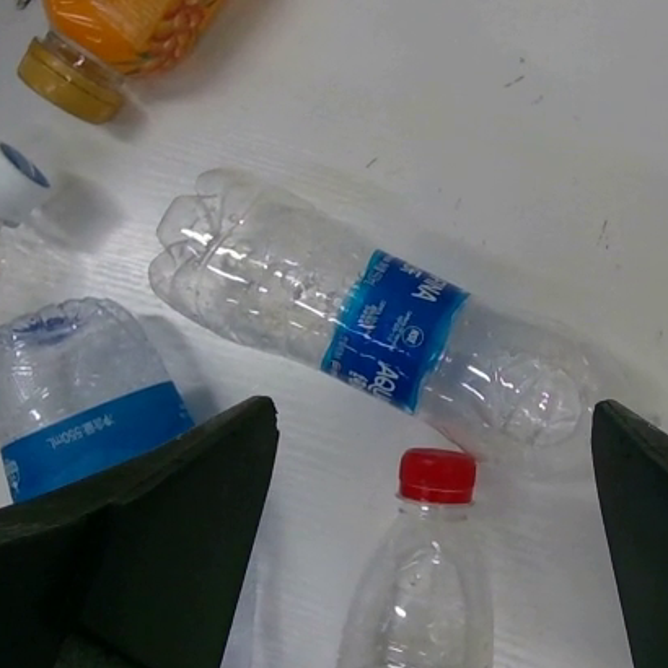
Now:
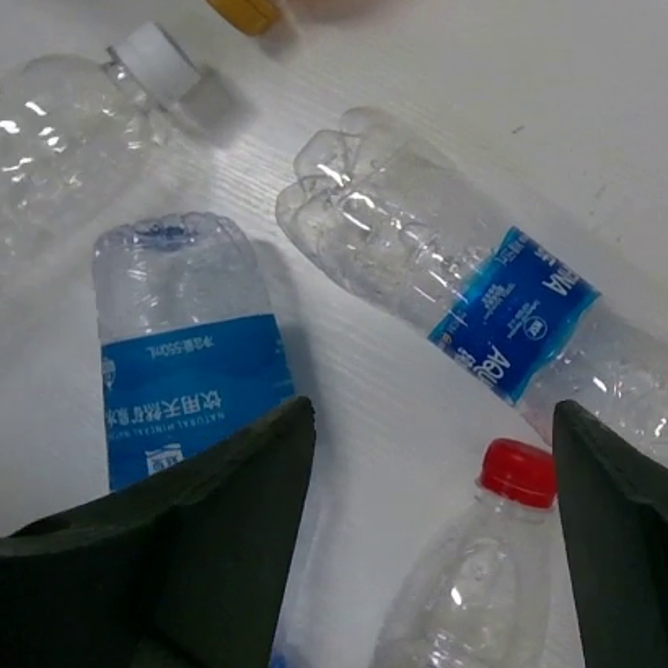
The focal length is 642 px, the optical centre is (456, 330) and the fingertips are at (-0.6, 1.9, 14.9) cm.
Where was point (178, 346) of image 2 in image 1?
[78, 430]
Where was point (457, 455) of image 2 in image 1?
[375, 475]
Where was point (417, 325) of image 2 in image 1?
[308, 359]
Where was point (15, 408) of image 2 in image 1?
out of view
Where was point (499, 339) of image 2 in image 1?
[383, 354]
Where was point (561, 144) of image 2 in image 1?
[411, 168]
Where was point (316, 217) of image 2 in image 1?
[190, 280]
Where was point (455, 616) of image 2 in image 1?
[402, 627]
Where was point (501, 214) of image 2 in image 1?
[365, 241]
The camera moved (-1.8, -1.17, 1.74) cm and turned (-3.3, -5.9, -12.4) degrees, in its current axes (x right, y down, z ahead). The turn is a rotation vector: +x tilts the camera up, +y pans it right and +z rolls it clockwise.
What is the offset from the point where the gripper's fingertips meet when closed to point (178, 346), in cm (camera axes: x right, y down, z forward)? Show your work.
In image 1: (78, 430)
Lens distortion: small
Without the rotation = (78, 430) rotated by (3.3, 5.9, 12.4) degrees = (155, 317)
Shift in y = 317 - 346 = -29 px
Pixels from centre = 317 - 330 = -13 px
Depth = (focal length * move down - pixels from centre * move ahead) / shift = (642 * (-1.17) - (-13) * 1.74) / (-29) = (-751.14 - (-22.62)) / (-29) = -728.52 / (-29) = 25.1 cm
Right of the camera = (x - centre x) * depth / focal length = (178 - 456) * 25.1 / 642 = -10.9 cm
Down from the camera = (y - centre y) * depth / focal length = (346 - 330) * 25.1 / 642 = 0.6 cm
From the fingertips = (right, down, depth) - fingertips = (-10.9, 0.6, 25.1) - (-0.6, 1.9, 14.9) = (-10.3, -1.3, 10.2) cm
Would the fingertips close on that exact spot? no
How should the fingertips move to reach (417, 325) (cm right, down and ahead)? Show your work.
In image 1: (308, 359)
Lens distortion: small
Without the rotation = (308, 359) rotated by (3.3, 5.9, 12.4) degrees = (377, 297)
Shift in x = 377 - 417 = -40 px
Pixels from centre = 377 - 456 = -79 px
Depth = (focal length * move right - pixels from centre * move ahead) / shift = (642 * (-1.8) - (-79) * 1.74) / (-40) = (-1155.6 - (-137.46)) / (-40) = -1018.14 / (-40) = 25.5 cm
Right of the camera = (x - centre x) * depth / focal length = (417 - 456) * 25.5 / 642 = -1.5 cm
Down from the camera = (y - centre y) * depth / focal length = (325 - 330) * 25.5 / 642 = -0.2 cm
From the fingertips = (right, down, depth) - fingertips = (-1.5, -0.2, 25.5) - (-0.6, 1.9, 14.9) = (-0.9, -2.1, 10.6) cm
Would the fingertips close on that exact spot? no
